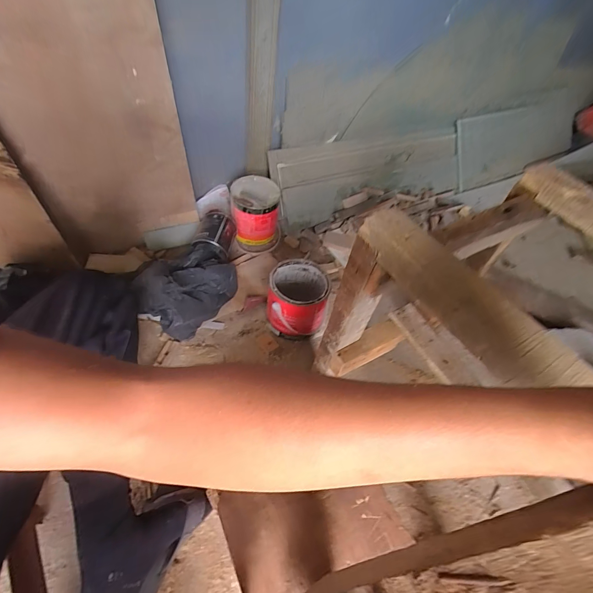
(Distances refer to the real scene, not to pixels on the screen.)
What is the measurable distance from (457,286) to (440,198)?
4.064ft

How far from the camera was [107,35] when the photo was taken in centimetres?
60.7

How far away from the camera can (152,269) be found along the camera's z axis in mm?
781

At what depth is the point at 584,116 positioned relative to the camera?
1.778 metres

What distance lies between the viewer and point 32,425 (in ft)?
0.545

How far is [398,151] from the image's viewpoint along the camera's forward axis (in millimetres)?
1256

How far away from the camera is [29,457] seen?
176mm

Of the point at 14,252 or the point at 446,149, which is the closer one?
the point at 14,252

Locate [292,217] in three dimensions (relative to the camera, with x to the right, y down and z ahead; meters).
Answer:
(-0.013, -0.269, 1.092)

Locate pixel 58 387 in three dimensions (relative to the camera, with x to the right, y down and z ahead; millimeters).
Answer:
(-131, 50, 175)

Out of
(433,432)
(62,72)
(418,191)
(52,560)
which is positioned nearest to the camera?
(433,432)

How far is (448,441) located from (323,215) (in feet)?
3.321

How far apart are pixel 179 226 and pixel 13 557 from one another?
31.31 inches

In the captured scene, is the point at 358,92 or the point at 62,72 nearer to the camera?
the point at 62,72

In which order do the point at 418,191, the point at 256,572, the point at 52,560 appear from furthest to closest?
the point at 418,191
the point at 52,560
the point at 256,572

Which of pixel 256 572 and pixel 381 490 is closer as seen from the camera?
pixel 256 572

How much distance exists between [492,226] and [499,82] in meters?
1.319

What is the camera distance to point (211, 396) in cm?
19.3

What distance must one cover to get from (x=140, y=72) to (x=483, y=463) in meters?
0.877

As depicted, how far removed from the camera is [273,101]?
3.386 ft

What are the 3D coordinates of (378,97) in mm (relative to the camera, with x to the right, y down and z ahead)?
(290, -707, 1130)

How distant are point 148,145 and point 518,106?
1.597m

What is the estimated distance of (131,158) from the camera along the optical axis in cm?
81.9
